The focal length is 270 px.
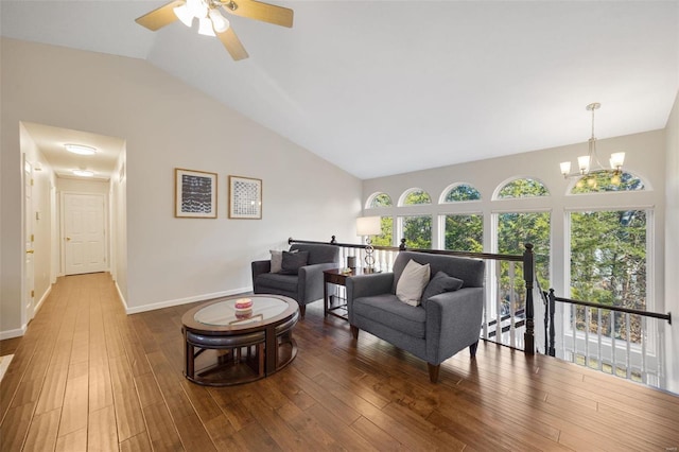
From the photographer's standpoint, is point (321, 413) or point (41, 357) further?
point (41, 357)

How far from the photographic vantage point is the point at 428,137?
14.5 ft

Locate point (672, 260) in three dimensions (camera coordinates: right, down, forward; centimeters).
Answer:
(371, 39, 296)

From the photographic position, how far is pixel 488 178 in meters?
4.87

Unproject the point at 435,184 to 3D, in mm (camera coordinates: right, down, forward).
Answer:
(2027, -885, 5602)

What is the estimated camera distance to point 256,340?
2035 mm

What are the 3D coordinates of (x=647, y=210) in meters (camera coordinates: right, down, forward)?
(4.14, -0.21, 3.57)

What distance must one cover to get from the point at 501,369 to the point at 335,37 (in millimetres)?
3497

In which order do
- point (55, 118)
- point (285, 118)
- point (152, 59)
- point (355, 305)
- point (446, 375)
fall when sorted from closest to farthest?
point (446, 375), point (355, 305), point (55, 118), point (152, 59), point (285, 118)

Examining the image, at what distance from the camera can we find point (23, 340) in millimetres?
2707

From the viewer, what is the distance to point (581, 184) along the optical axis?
13.1 feet

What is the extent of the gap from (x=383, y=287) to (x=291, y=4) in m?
2.94

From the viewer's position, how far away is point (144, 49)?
3420 mm

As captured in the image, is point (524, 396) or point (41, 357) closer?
point (524, 396)

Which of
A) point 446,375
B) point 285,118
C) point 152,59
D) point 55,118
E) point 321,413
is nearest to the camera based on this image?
point 321,413

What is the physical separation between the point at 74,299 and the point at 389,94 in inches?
222

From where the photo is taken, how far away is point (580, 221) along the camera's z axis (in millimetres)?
4086

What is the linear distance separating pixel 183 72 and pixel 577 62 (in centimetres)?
476

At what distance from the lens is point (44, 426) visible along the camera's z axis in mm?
1574

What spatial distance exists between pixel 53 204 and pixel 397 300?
7.20 metres

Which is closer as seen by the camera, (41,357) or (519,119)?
(41,357)

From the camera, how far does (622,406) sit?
5.60ft

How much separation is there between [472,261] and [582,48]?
2176 millimetres
